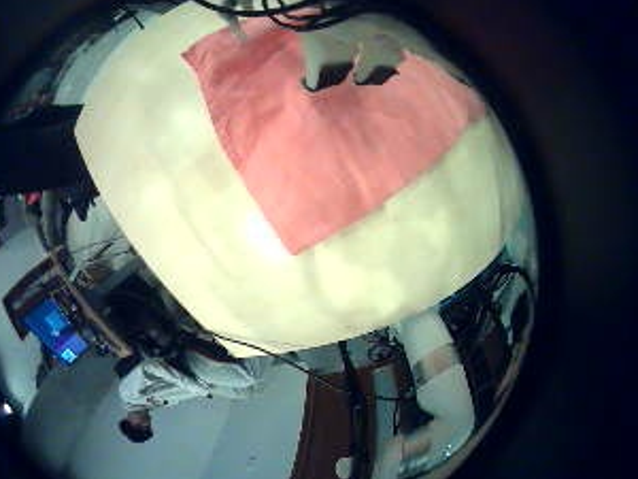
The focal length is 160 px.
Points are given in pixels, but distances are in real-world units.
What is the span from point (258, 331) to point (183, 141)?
34.0 cm

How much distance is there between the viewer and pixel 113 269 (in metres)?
0.811

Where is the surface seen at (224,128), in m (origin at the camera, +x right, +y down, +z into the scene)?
(-0.082, -0.119, 0.128)

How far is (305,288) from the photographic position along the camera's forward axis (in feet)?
0.751

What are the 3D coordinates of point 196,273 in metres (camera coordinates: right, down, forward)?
(-0.195, 0.052, 0.201)

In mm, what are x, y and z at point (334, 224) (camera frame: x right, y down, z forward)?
(16, -15, 169)

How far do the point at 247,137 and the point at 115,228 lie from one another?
193.1 cm

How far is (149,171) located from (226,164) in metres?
0.128

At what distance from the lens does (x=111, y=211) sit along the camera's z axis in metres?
0.129

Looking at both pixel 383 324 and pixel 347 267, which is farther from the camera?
pixel 383 324

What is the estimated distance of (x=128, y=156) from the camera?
0.113m

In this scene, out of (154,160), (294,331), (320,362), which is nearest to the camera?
(154,160)

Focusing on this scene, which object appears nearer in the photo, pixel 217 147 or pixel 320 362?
pixel 217 147

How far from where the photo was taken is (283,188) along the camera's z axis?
15.7cm

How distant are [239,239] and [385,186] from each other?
0.181 meters

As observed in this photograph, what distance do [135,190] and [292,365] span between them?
0.433m

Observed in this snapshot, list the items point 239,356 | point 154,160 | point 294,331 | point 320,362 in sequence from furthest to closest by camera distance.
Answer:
1. point 320,362
2. point 239,356
3. point 294,331
4. point 154,160

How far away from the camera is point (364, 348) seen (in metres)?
0.574

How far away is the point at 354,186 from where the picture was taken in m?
0.162

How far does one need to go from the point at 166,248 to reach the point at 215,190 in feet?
0.461

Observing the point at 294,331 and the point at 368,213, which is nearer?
the point at 368,213

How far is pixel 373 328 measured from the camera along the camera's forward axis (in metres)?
0.278

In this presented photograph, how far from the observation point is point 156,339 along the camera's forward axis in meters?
0.848
